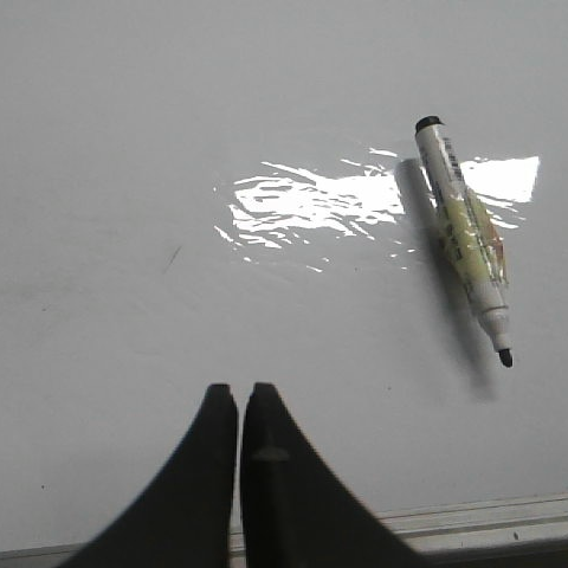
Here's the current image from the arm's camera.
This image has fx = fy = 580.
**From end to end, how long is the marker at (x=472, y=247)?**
10.9cm

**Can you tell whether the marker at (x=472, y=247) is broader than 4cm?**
nope

